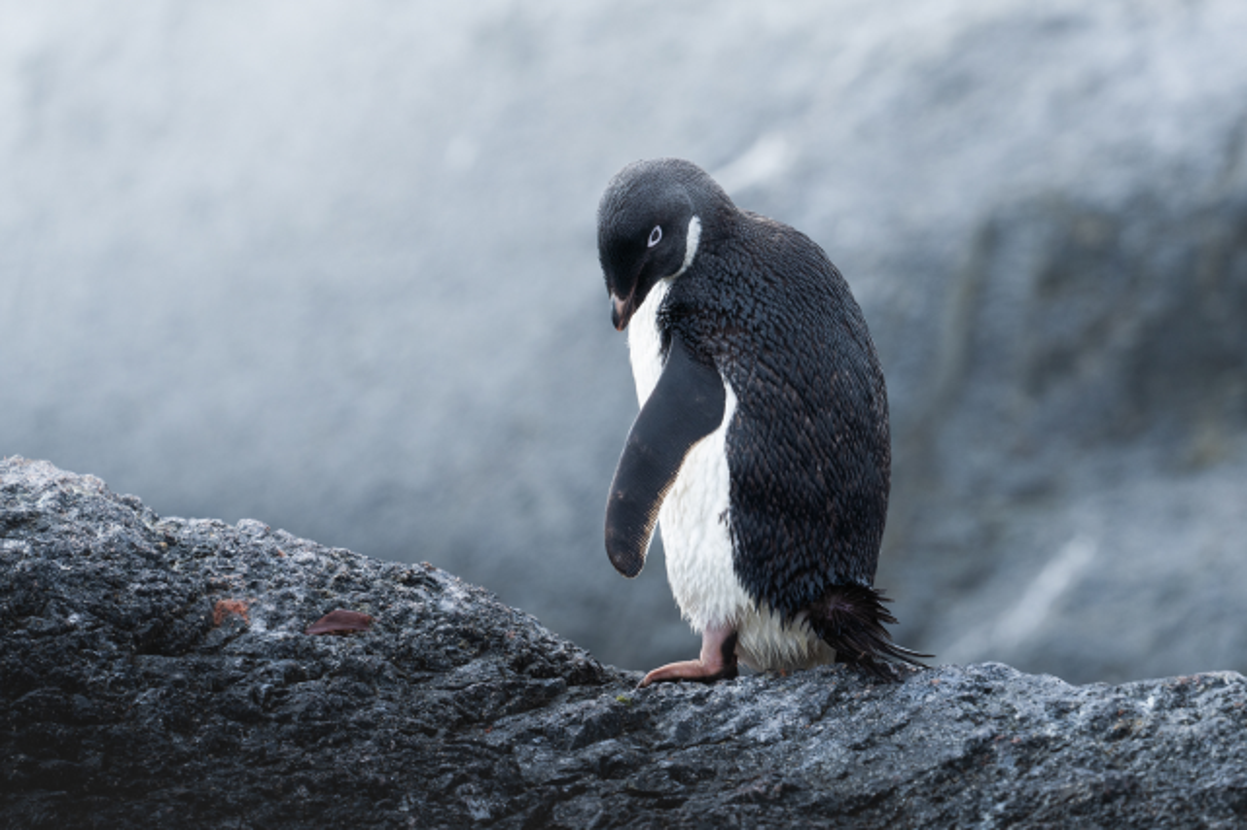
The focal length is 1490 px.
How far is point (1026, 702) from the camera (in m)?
1.153
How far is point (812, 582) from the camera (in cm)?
132.0
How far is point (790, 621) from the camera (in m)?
1.331
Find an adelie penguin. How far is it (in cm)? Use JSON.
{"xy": [746, 428], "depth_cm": 132.2}
